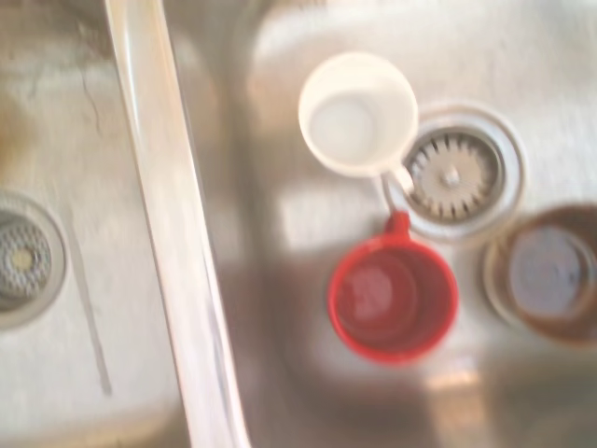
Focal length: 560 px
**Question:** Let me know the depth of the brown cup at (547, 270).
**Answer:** ~484 millimeters

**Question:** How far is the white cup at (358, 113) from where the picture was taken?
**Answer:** ~478 millimeters

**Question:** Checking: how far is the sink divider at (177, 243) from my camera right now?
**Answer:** ~280 millimeters

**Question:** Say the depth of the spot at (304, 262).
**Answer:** ~493 millimeters

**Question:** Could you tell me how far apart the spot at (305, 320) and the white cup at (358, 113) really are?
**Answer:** ~187 millimeters

